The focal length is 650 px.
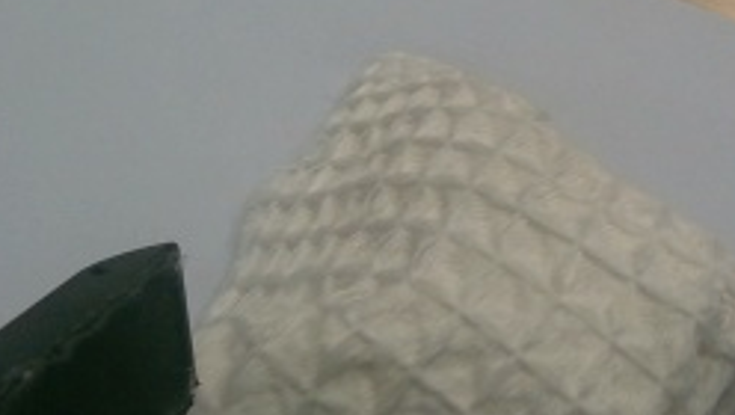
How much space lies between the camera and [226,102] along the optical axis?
0.207 meters

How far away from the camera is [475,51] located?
8.50 inches

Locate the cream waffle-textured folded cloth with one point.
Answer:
[487, 345]

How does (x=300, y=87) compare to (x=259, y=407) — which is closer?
(x=259, y=407)

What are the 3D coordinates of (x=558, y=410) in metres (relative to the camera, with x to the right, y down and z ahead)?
(0.033, 0.036, 0.109)

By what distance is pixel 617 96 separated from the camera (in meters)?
0.204

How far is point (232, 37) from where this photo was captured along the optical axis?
222mm

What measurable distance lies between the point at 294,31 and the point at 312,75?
2.1cm

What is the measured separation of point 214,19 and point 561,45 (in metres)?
0.118

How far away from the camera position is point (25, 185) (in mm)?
193

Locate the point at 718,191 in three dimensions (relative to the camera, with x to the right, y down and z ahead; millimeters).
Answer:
(106, -5, 182)

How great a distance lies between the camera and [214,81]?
8.34 inches

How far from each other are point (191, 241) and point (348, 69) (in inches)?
2.96

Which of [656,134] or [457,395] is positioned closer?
[457,395]

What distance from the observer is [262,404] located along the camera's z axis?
125 mm

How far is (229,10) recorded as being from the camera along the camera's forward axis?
0.229 m

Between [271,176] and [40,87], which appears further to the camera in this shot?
[40,87]

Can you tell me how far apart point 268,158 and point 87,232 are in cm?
5.2
